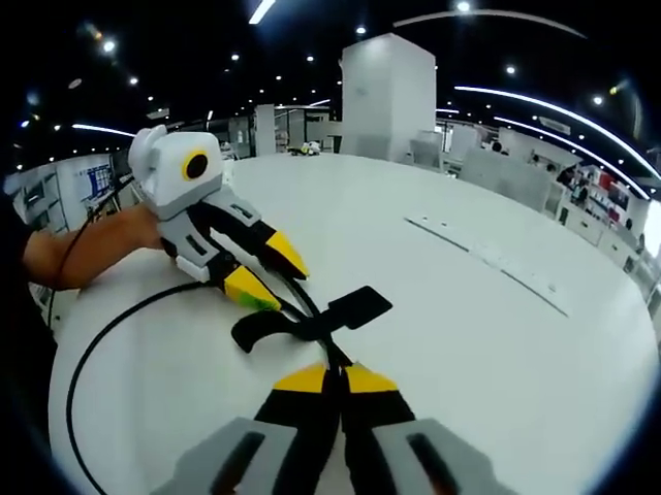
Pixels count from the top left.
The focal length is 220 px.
[request] What's the depth to the spot at pixel x=333, y=166?
A. 8.1 inches
B. 16.0 inches
C. 31.7 inches
D. 63.0 inches
[reply] C
[request] What distance is the Velcro strap at x=356, y=307 from the camera at?
A. 14.6 inches
B. 3.2 inches
C. 6.8 inches
[reply] C
[request] How much distance separates the camera from the white desk at x=496, y=340?
A. 5.1 inches
B. 1.3 inches
C. 10.2 inches
D. 2.6 inches
[reply] A
[request] Of the two, the spot at pixel x=502, y=157 and the spot at pixel x=381, y=121, which is closest to the camera?
A. the spot at pixel x=502, y=157
B. the spot at pixel x=381, y=121
[reply] A
[request] i need the depth for the spot at pixel x=440, y=238
A. 6.1 inches
B. 3.4 inches
C. 1.9 inches
D. 10.9 inches
[reply] D
